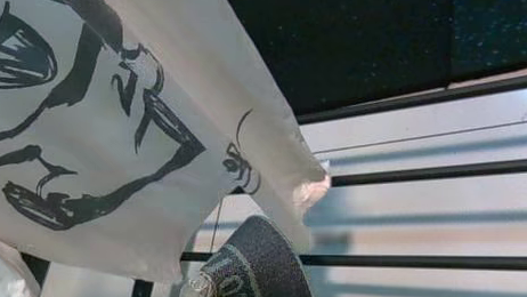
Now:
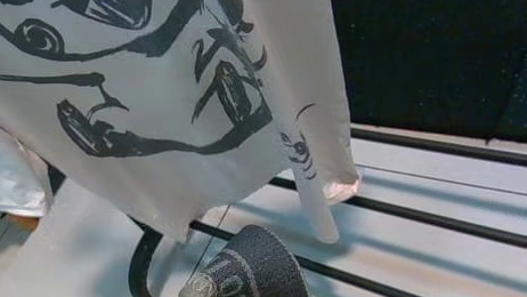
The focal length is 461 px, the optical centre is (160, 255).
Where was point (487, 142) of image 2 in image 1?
[447, 88]
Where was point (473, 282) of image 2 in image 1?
[485, 226]
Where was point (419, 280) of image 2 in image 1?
[428, 242]
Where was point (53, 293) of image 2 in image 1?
out of view
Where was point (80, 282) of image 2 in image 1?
out of view
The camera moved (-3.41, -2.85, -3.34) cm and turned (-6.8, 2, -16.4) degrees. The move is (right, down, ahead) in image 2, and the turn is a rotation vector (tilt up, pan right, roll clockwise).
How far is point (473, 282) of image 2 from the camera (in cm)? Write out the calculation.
Same point in image 1: (485, 226)
Lens distortion: small
Corrected for the turn = (485, 226) rotated by (6.8, -2, 16.4) degrees = (465, 262)
Shift in y = 262 − 282 = -20 px
Pixels from centre = 262 − 255 = 7 px
Depth = (focal length × move down − pixels from centre × move ahead) ÷ shift = (461 × (-2.85) − 7 × (-3.34)) ÷ (-20) = (-1313.85 − (-23.38)) ÷ (-20) = -1290.47 ÷ (-20) = 64.5 cm
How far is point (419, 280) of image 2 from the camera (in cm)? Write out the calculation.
Same point in image 1: (428, 242)
Lens distortion: small
Corrected for the turn = (428, 242) rotated by (6.8, -2, 16.4) degrees = (408, 261)
Shift in y = 261 − 280 = -19 px
Pixels from centre = 261 − 255 = 6 px
Depth = (focal length × move down − pixels from centre × move ahead) ÷ shift = (461 × (-2.85) − 6 × (-3.34)) ÷ (-19) = (-1313.85 − (-20.04)) ÷ (-19) = -1293.81 ÷ (-19) = 68.1 cm
